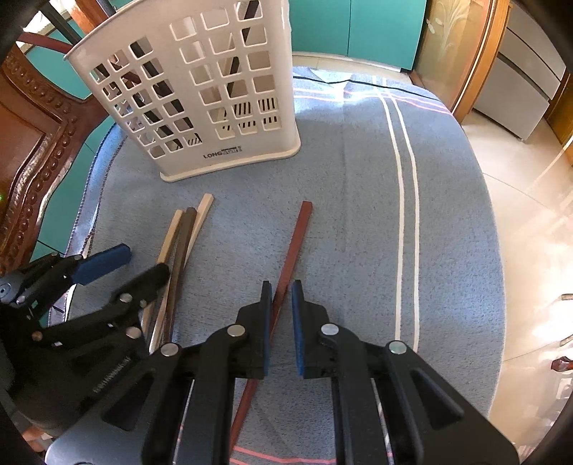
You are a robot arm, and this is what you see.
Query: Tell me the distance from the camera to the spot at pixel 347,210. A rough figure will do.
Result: 6 in
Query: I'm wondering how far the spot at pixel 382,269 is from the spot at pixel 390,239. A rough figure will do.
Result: 1 in
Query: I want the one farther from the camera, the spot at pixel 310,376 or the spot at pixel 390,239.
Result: the spot at pixel 390,239
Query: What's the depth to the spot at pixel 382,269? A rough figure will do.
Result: 5 in
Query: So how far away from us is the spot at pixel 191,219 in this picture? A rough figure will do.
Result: 6 in
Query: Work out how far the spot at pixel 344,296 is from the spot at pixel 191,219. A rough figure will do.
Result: 5 in
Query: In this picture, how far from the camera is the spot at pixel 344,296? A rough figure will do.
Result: 5 in
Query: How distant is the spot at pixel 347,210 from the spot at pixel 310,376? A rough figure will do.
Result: 4 in
